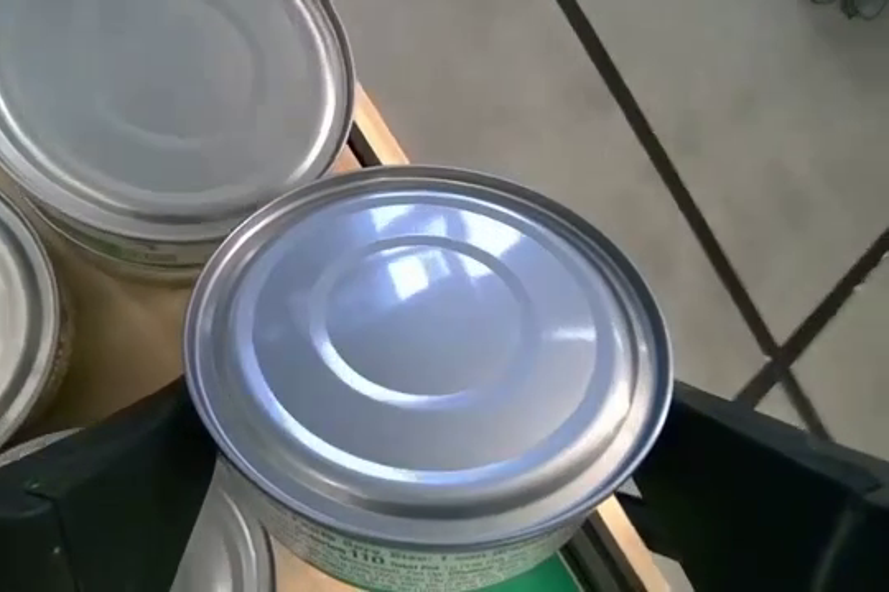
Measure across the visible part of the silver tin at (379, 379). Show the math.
True size: about 7.9 cm
Edge pixels: (190, 379), (670, 379)
Size in the image = 670 - 190 = 480 px
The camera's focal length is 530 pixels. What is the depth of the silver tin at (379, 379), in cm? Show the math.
Distance from the camera = focal length * true size / size in the image = 530 * 7.9 / 480 = 8.7 cm
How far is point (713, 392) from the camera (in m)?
1.462
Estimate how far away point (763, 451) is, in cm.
6.9
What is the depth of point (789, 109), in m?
1.771
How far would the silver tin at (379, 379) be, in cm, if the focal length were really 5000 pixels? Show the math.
Distance from the camera = focal length * true size / size in the image = 5000 * 7.9 / 480 = 82.3 cm
